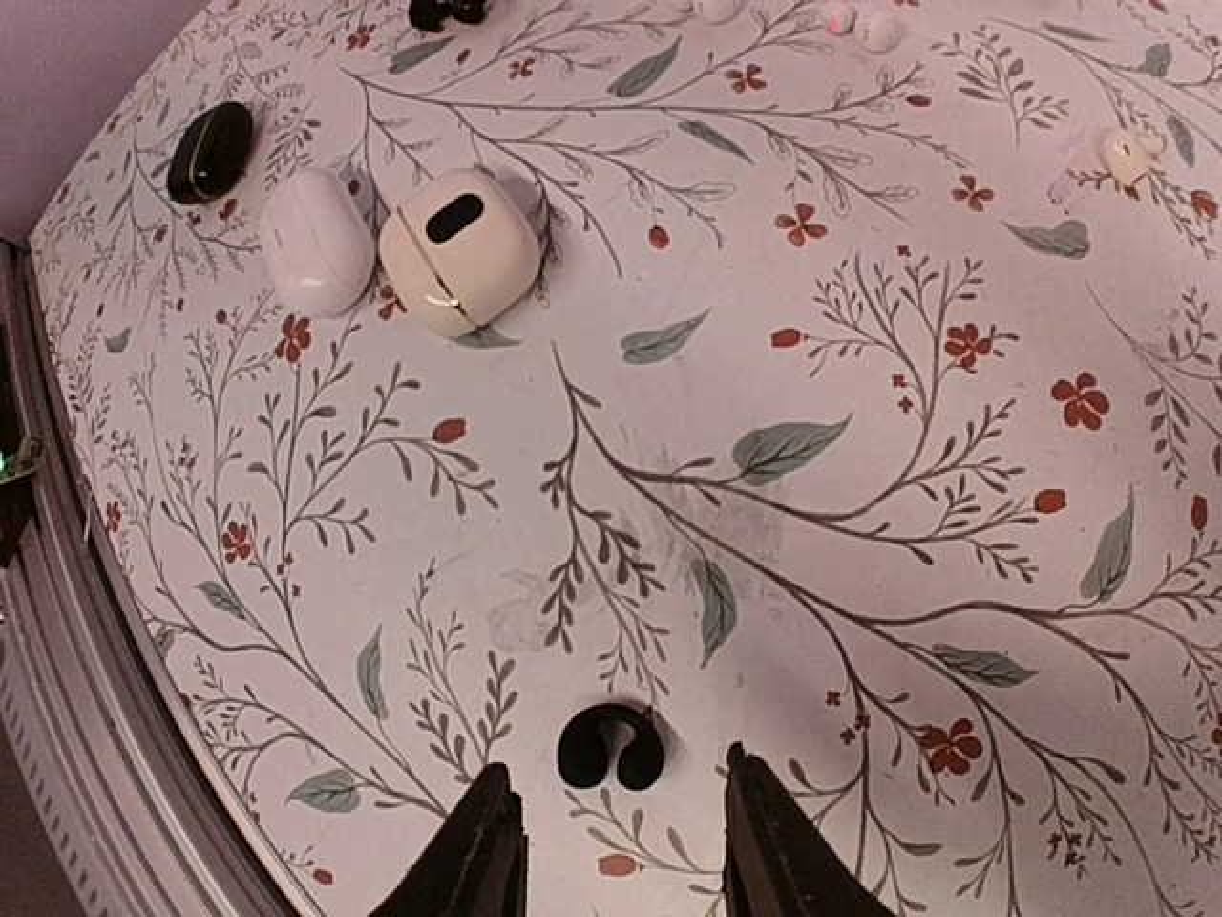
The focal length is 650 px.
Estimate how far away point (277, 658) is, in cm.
19.1
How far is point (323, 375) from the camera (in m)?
0.209
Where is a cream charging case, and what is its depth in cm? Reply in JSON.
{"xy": [461, 247], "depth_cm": 17.5}
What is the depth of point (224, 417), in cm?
22.1
